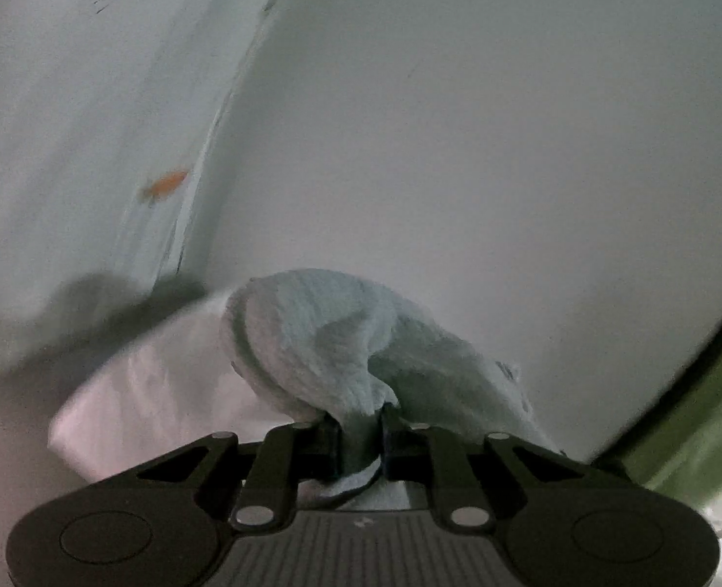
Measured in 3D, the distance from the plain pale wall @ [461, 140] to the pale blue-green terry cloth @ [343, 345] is 375 mm.
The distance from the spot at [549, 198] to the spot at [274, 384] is 415 mm.
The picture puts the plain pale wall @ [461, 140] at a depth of 414 mm.
